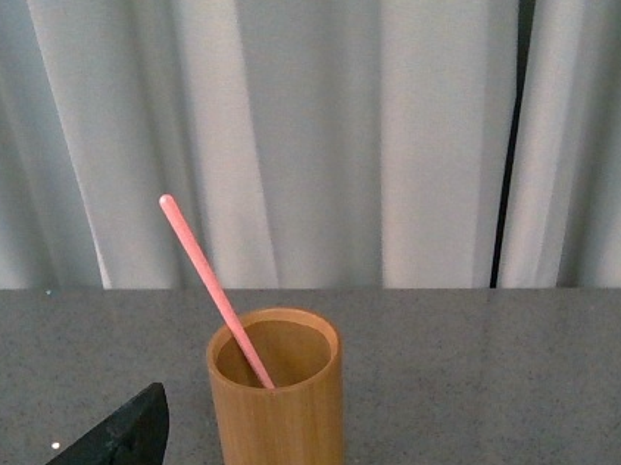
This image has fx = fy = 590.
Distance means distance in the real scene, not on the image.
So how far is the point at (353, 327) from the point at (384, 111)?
About 8 in
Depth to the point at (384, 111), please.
About 22 in
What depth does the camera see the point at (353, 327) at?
About 23 in
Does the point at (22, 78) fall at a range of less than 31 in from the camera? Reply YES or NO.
YES
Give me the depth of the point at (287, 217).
About 24 in
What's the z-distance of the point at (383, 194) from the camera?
About 24 in
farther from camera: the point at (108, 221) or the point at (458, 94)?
The point at (108, 221)
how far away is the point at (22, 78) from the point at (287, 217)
About 12 in
